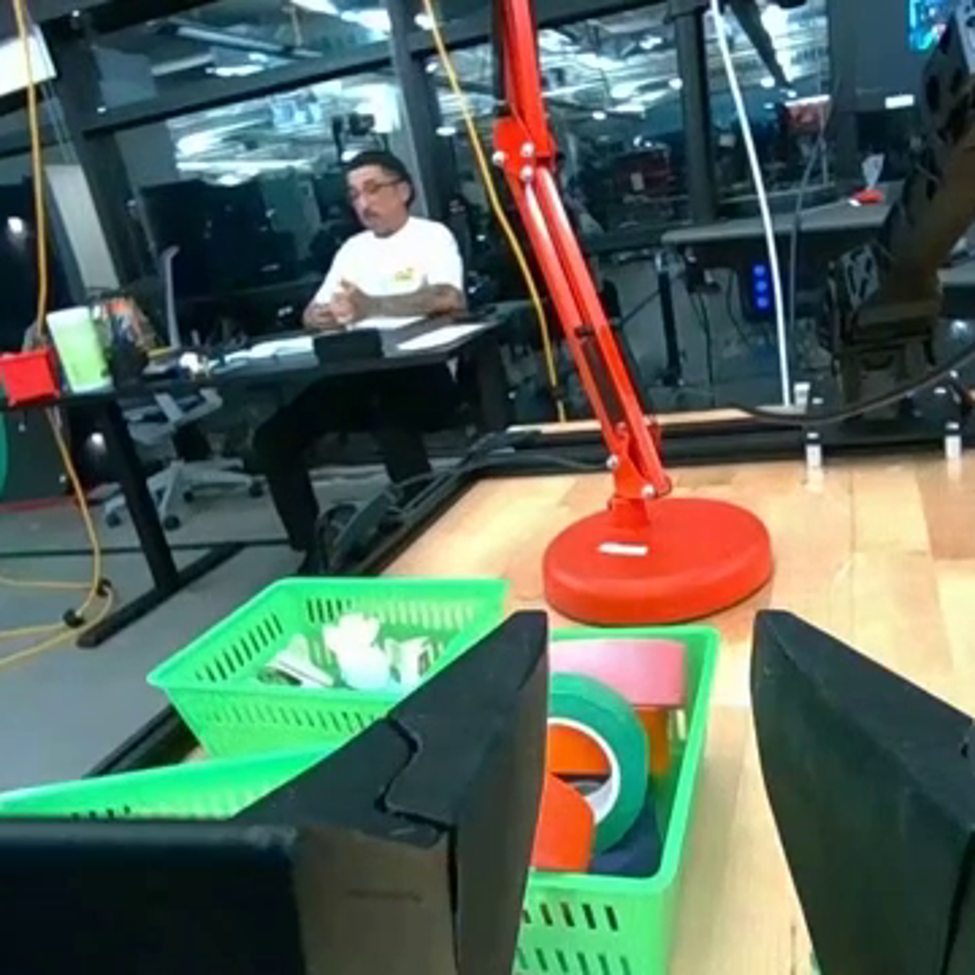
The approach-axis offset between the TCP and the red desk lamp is 40.3 cm.
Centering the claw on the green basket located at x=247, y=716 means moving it 16.4 cm left and 18.7 cm down.
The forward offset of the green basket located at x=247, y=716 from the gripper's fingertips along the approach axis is 26.0 cm.
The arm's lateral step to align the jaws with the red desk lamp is 4.8 cm right.
